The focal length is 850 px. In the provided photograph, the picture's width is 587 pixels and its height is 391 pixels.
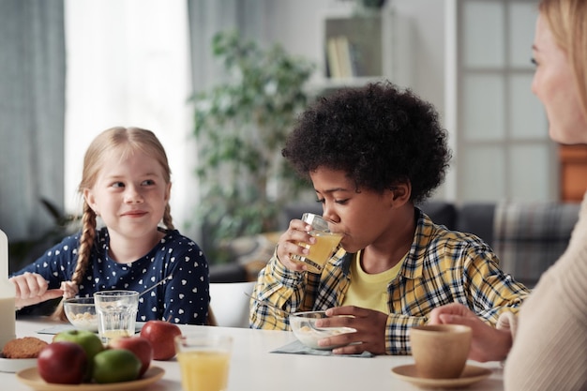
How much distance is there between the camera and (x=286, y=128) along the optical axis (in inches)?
220

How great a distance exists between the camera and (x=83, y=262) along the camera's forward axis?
224cm

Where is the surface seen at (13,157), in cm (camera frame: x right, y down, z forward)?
(-146, -20, 441)

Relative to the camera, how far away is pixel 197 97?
5.43 m

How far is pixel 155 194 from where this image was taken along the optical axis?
2205 mm

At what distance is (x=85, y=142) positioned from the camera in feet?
15.8

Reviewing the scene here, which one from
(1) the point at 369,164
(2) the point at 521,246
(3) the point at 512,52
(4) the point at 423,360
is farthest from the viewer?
(3) the point at 512,52

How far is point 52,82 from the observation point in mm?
4551

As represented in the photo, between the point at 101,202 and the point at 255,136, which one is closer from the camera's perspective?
the point at 101,202

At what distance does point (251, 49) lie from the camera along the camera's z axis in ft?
18.3

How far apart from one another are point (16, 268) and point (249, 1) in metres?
2.82

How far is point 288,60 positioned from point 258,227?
1.10m

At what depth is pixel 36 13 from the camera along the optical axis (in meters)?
4.49

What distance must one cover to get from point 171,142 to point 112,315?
4.00 m

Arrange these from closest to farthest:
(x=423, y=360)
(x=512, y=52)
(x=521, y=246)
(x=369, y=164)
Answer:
(x=423, y=360), (x=369, y=164), (x=521, y=246), (x=512, y=52)

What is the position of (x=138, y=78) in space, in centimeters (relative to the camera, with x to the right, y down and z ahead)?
(-98, -74, 532)

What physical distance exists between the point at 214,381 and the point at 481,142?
4.45 meters

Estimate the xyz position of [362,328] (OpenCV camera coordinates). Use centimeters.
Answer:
(13, 25, 159)

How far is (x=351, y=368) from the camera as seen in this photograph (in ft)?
4.75

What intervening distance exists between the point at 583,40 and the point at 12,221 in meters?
3.80

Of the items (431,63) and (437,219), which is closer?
(437,219)

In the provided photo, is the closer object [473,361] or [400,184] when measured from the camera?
[473,361]

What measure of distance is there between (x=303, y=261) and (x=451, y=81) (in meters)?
3.72
